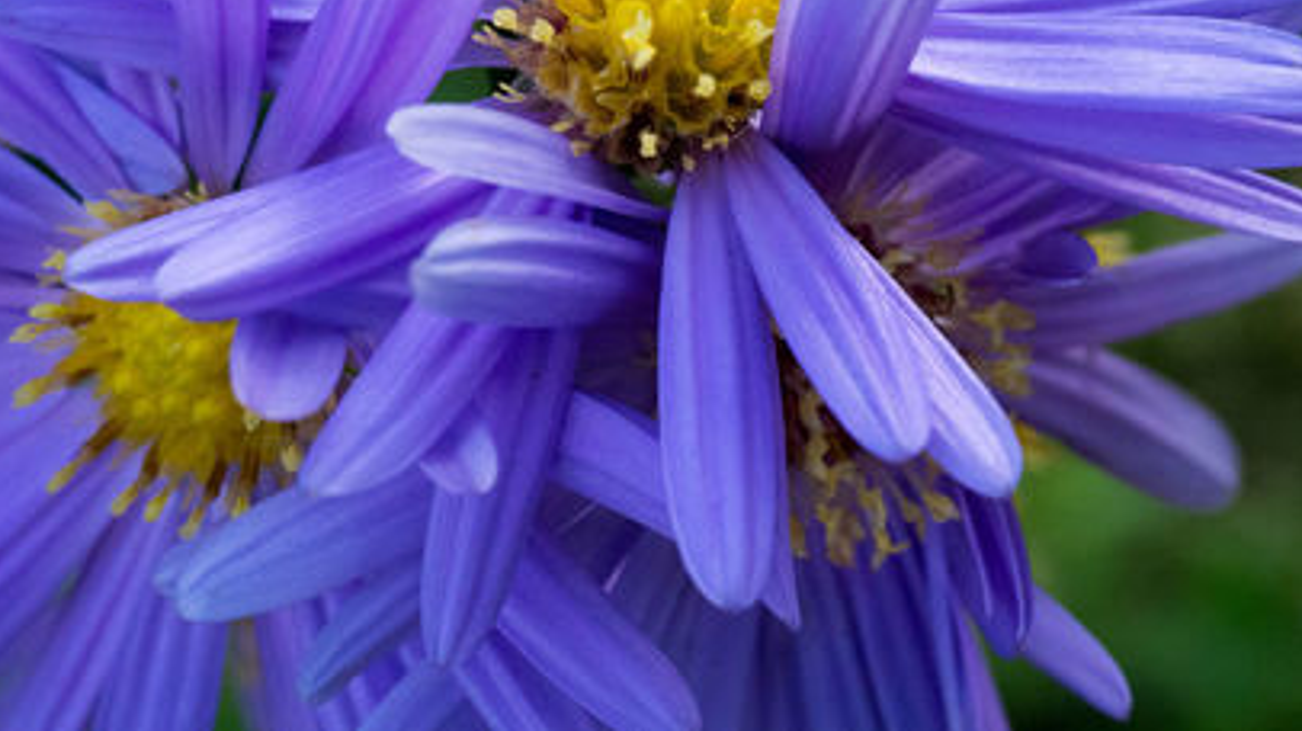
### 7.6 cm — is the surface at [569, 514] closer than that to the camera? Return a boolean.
False

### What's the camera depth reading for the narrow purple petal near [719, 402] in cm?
About 8.6 cm from the camera.

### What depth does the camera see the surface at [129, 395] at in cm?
10.8 cm.

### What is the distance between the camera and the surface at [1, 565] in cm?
Looks like 10.8 cm.

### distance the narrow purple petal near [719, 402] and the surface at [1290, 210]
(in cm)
2.1 cm or so.

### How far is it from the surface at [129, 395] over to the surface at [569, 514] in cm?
Around 2.2 cm, point to point.

